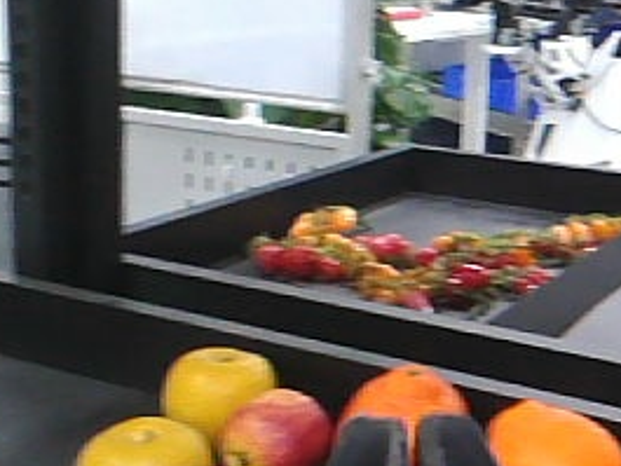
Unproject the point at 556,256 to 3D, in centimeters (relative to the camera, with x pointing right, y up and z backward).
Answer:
(28.8, -2.8, -134.5)

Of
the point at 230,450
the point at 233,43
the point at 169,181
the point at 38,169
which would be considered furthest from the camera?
the point at 169,181

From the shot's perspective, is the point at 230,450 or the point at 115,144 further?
the point at 115,144

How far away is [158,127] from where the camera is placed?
6.025ft

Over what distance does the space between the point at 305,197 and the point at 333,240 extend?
149 millimetres

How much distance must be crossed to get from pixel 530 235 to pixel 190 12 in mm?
662

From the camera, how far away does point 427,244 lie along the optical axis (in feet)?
4.65

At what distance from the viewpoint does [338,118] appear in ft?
5.49

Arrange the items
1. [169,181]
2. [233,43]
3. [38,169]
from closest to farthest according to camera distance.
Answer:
[38,169] → [233,43] → [169,181]

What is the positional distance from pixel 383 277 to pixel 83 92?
36.3cm

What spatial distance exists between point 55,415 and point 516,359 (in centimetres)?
36.3

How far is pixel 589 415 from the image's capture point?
76.0cm

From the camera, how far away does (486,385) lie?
0.81 meters

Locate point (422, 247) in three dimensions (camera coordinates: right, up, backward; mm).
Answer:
(136, -18, -1407)

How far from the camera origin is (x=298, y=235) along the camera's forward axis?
1370 millimetres

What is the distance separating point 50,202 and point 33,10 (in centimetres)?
16.9

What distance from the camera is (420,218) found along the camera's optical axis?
1.55 metres

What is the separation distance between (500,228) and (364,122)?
26.5cm

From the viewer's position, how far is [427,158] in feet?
5.53

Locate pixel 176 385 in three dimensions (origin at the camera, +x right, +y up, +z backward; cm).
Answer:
(-9.5, -10.9, -84.5)

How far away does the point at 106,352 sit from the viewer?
3.265 ft
